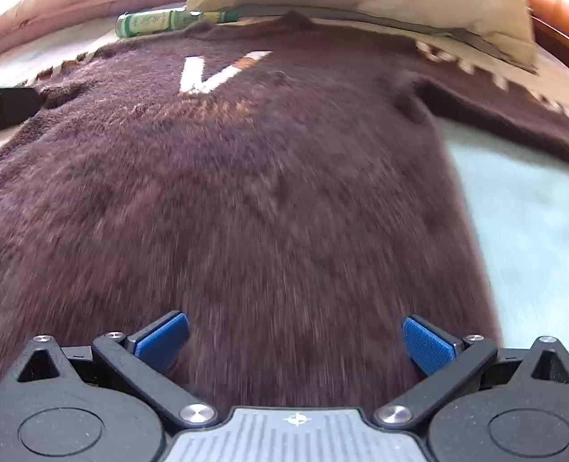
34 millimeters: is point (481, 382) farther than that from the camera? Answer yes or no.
yes
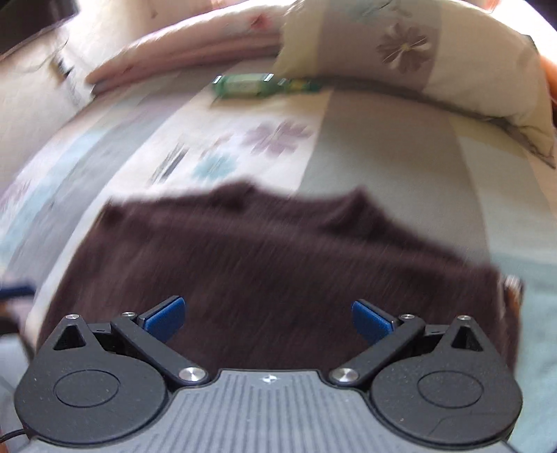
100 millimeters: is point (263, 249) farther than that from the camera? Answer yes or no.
yes
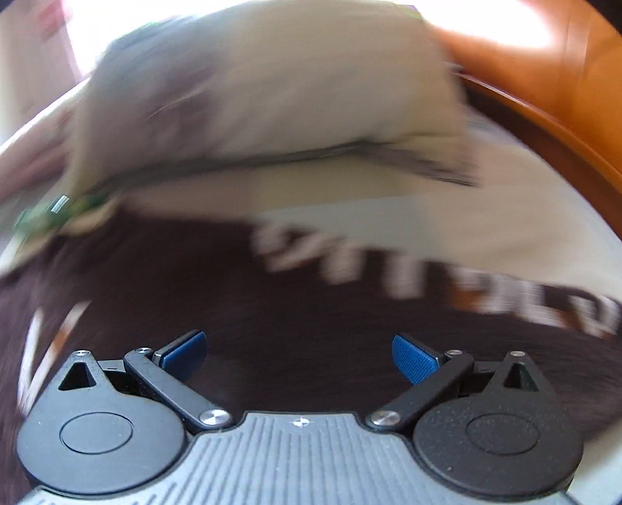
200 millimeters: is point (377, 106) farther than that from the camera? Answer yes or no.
yes
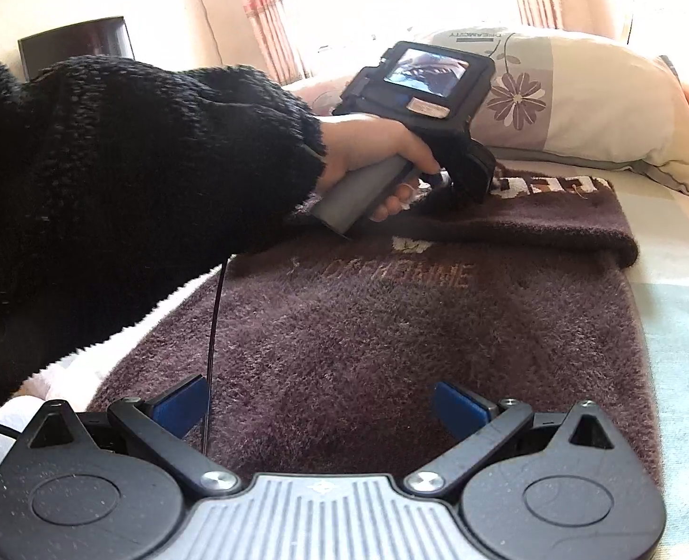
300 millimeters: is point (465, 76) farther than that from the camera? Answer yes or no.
no
